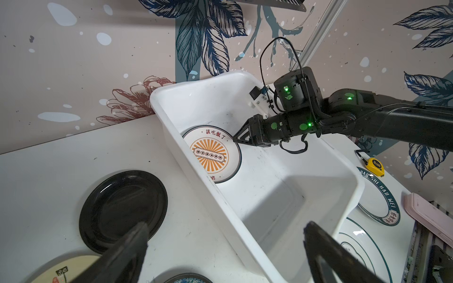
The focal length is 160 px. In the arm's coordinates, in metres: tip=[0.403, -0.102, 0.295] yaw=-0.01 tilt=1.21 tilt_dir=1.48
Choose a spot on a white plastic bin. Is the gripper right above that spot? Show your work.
White plastic bin: pixel (285, 190)
Going straight down, the gripper lands at: (190, 271)
Gap right in the picture ≈ 0.244 m
Gap up in the picture ≈ 0.173 m
Picture right, in the arm's axes = (cos(yaw), sin(yaw)) = (cos(-0.01), sin(-0.01)) = (1.000, -0.010)
Picture up, in the arm's axes = (-sin(yaw), cos(yaw)) = (0.010, 1.000)
Move = gap right · picture right + gap up · picture up = 0.244 · (1.000, -0.010) + 0.173 · (0.010, 1.000) = (0.246, 0.171) m
Target = tip + move = (0.403, -0.102) + (0.246, 0.171) = (0.649, 0.069) m
Length of the move = √(0.246² + 0.171²) = 0.300 m
Lined up (within 0.02 m)? 0.300 ≥ 0.02, so no
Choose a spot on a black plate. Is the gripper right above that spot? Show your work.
Black plate: pixel (129, 199)
Going straight down, the gripper lands at: (190, 271)
Gap right in the picture ≈ -0.142 m
Gap up in the picture ≈ 0.110 m
Picture right, in the arm's axes = (cos(yaw), sin(yaw)) = (cos(-0.01), sin(-0.01)) = (1.000, -0.010)
Picture up, in the arm's axes = (-sin(yaw), cos(yaw)) = (0.010, 1.000)
Move = gap right · picture right + gap up · picture up = -0.142 · (1.000, -0.010) + 0.110 · (0.010, 1.000) = (-0.141, 0.111) m
Target = tip + move = (0.403, -0.102) + (-0.141, 0.111) = (0.262, 0.009) m
Length of the move = √((-0.141)² + 0.111²) = 0.179 m
Lined up (within 0.02 m)? 0.179 ≥ 0.02, so no
